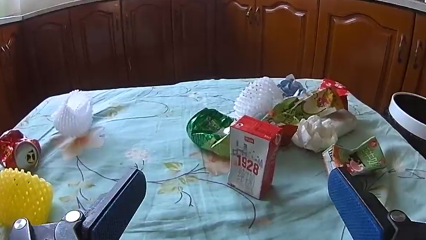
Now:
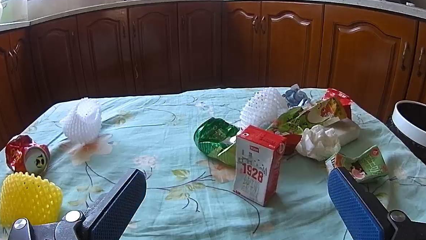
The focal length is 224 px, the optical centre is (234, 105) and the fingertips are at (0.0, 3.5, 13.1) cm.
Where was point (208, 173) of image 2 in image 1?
[201, 166]
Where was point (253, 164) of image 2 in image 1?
[248, 156]
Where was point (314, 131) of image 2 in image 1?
[311, 122]
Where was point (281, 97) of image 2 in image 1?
[276, 87]
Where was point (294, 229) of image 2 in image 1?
[292, 223]
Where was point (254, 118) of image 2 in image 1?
[248, 108]
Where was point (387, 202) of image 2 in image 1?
[385, 196]
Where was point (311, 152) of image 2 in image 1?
[308, 143]
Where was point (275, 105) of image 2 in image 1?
[270, 95]
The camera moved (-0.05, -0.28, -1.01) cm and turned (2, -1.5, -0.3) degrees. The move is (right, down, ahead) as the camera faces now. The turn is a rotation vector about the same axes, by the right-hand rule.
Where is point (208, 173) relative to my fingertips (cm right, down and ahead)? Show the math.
Same point in image 1: (201, 166)
Lens distortion: small
Corrected for the turn = (201, 166) rotated by (-2, 1.5, 0.3) degrees = (206, 174)
Disparity in x = 206 - 208 = -2 px, too small to triangulate
Estimated depth ~ 29.5 cm
Right of the camera ~ -3.6 cm
Down from the camera ~ 9.4 cm
From the fingertips = (right, down, depth) - fingertips = (-3.6, 9.4, 29.5) - (0.0, 3.5, 13.1) = (-3.6, 5.9, 16.4) cm
Is that point where the fingertips would close? no
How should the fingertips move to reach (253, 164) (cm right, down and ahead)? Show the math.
Same point in image 1: (248, 156)
Lens distortion: small
Corrected for the turn = (248, 156) rotated by (-2, 1.5, 0.3) degrees = (254, 164)
Disparity in x = 254 - 253 = 1 px, too small to triangulate
Estimated depth ~ 23.7 cm
Right of the camera ~ 2.1 cm
Down from the camera ~ 6.5 cm
From the fingertips = (right, down, depth) - fingertips = (2.1, 6.5, 23.7) - (0.0, 3.5, 13.1) = (2.1, 3.0, 10.6) cm
Is that point where the fingertips would close? no
